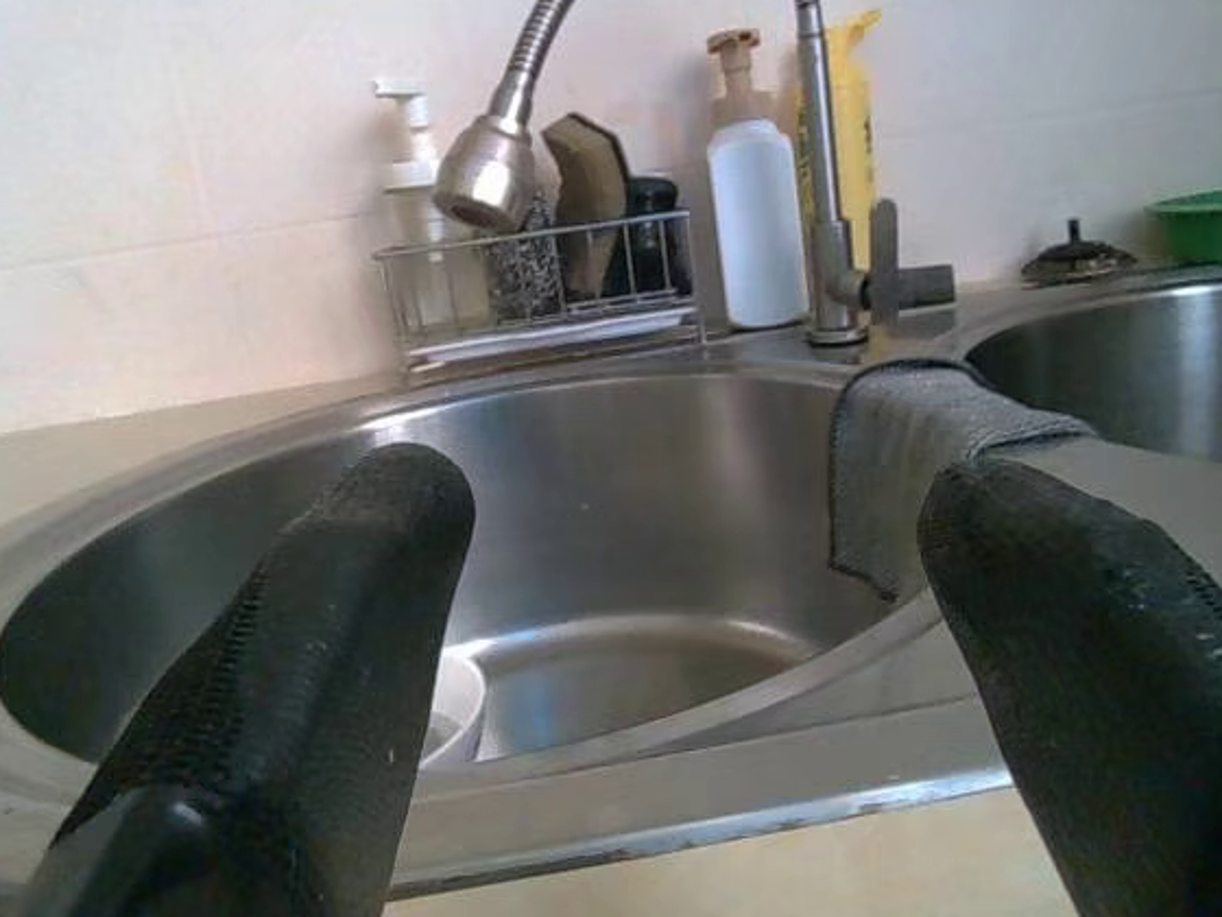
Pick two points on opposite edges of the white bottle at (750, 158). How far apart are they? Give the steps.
Real size ~ 19.2 cm
Opposite edges: (735, 32), (771, 327)
Size in the image = sqrt((771 - 735)**2 + (327 - 32)**2) = 297 px
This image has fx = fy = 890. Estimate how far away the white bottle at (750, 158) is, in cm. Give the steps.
Distance from the camera = focal length * real size / size in the image = 890 * 19.2 / 297 = 57.5 cm
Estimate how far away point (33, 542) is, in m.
0.378
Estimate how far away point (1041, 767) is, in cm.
8.0
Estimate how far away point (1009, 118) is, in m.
0.650
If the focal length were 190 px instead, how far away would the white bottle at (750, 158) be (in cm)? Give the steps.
Distance from the camera = focal length * real size / size in the image = 190 * 19.2 / 297 = 12.3 cm
